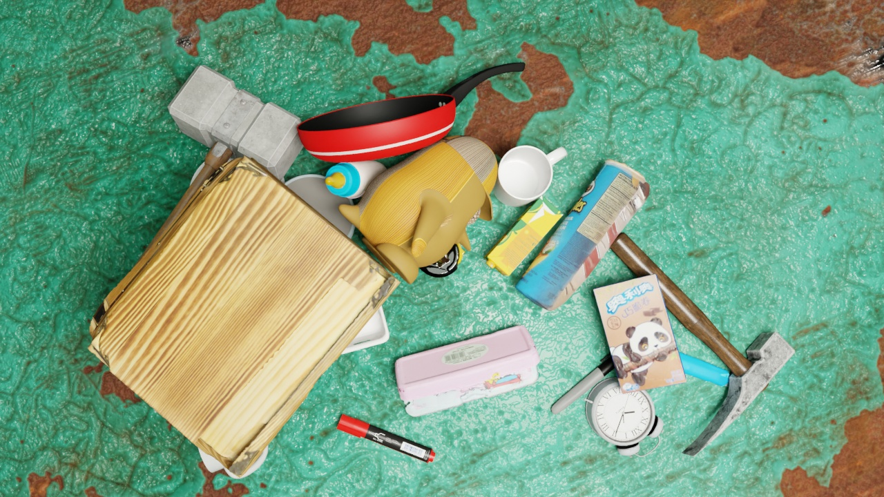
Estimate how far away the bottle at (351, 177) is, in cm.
85.8
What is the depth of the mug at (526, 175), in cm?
89.4
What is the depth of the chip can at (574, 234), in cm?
90.3
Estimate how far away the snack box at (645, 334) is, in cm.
87.6
